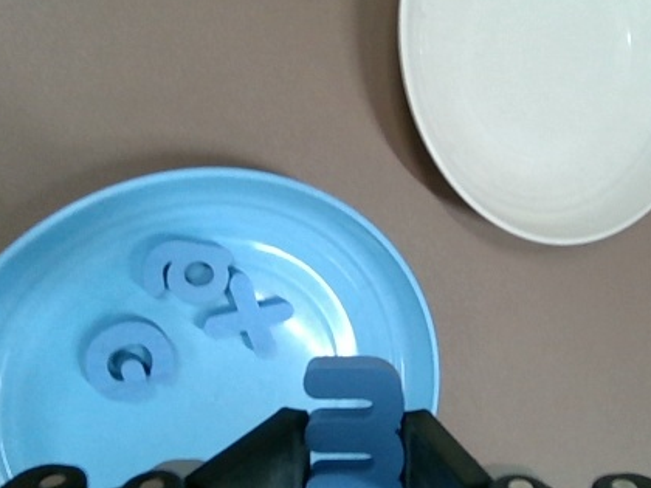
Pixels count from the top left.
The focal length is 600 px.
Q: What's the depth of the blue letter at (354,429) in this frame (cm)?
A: The camera sees the blue letter at (354,429) at a depth of 14.0 centimeters.
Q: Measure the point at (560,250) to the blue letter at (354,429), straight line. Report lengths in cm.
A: Measured point to point, the point at (560,250) and the blue letter at (354,429) are 22.3 centimeters apart.
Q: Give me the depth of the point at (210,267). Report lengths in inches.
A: The point at (210,267) lies at roughly 9.9 inches from the camera.
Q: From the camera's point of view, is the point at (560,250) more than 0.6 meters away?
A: no
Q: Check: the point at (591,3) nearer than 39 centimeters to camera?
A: yes
